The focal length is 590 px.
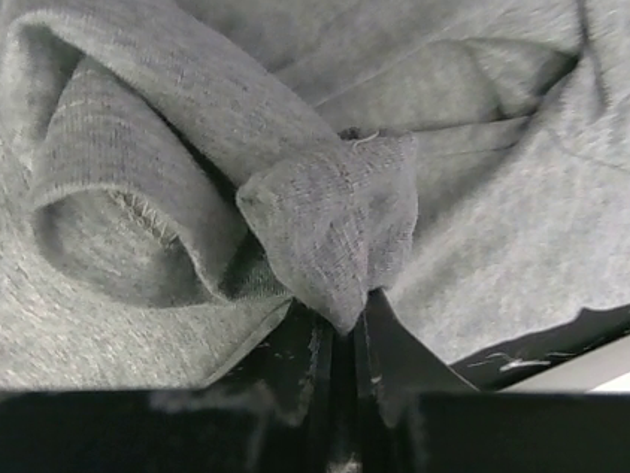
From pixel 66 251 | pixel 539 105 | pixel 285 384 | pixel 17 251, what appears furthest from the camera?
pixel 539 105

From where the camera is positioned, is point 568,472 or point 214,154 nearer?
point 568,472

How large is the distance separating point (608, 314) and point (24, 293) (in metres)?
0.249

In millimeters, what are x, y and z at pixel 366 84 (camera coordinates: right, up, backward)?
(16, 48, -181)

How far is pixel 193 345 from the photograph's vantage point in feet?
0.651

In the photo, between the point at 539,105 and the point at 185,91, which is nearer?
the point at 185,91

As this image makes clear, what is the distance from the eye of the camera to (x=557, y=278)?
0.238m

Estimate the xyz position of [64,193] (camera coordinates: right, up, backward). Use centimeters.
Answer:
(-4.8, 0.8, -11.4)

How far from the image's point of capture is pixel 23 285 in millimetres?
175

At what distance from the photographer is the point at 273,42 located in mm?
168

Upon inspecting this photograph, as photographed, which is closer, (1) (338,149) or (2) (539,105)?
(1) (338,149)

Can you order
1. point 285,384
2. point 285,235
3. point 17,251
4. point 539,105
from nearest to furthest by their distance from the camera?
point 285,384 → point 285,235 → point 17,251 → point 539,105

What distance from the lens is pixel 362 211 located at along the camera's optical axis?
4.86 inches

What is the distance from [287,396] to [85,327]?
134 mm

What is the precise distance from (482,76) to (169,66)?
0.379 ft

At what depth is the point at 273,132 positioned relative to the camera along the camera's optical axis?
4.89 inches

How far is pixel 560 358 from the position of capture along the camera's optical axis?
0.278 meters

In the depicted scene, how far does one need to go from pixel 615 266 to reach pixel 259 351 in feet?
0.673

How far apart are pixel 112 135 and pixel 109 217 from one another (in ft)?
0.085

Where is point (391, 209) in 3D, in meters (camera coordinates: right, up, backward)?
(0.018, 0.006, -0.135)

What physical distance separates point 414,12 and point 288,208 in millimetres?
96

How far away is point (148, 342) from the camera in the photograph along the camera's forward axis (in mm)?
197

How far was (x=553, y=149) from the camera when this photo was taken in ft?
0.679
